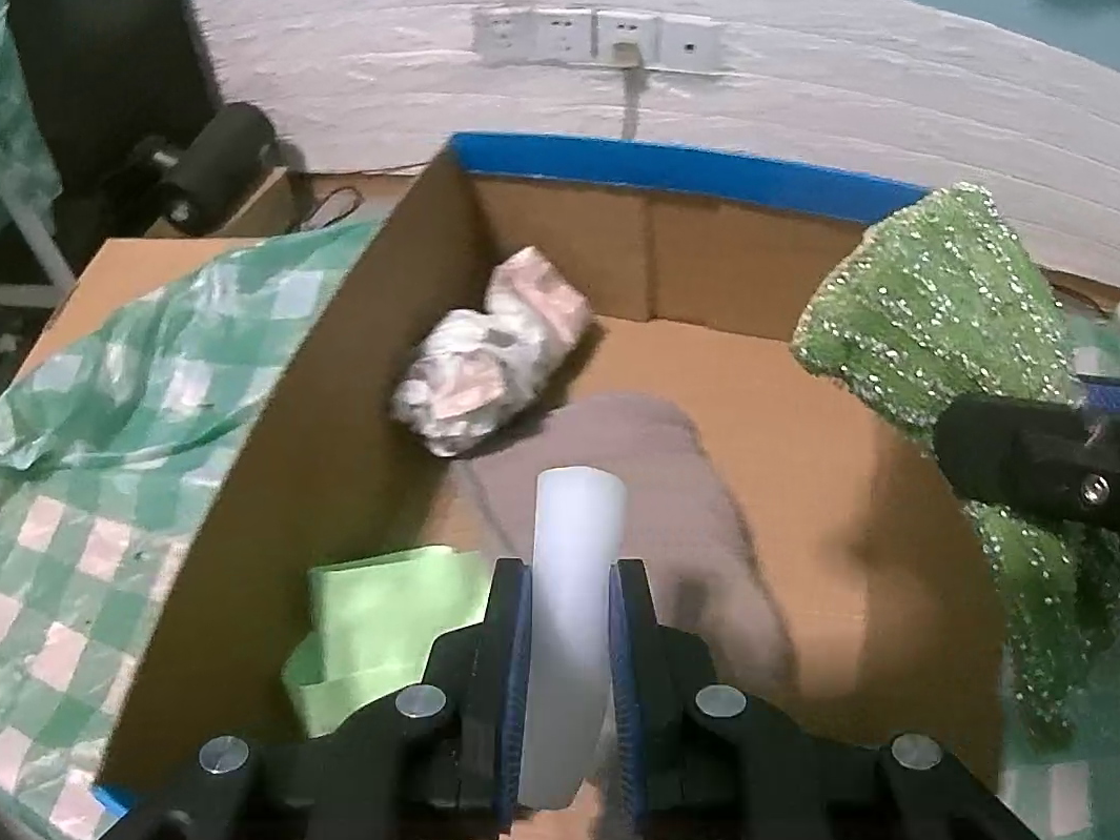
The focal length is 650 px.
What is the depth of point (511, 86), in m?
0.859
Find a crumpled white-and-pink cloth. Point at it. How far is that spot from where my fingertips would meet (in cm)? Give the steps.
Where the fingertips would meet: at (561, 578), depth ~ 13.1 cm
Crumpled white-and-pink cloth: at (492, 363), depth ~ 26.9 cm
Ahead = object depth - fingertip depth = 26.9 - 13.1 = 13.8 cm
Right of the fingertips ~ -2.9 cm
Down from the fingertips ~ -5.4 cm
Total distance = sqrt(ahead**2 + right**2 + down**2) = sqrt(13.8**2 + (-2.9)**2 + (-5.4)**2) = 15.1 cm
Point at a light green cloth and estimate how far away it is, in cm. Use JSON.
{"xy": [378, 626], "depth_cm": 23.2}
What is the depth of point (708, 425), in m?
0.309
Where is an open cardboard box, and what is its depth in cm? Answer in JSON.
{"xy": [314, 374], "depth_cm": 22.2}
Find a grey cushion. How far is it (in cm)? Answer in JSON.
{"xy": [673, 482], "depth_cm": 25.0}
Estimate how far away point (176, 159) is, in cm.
81.9
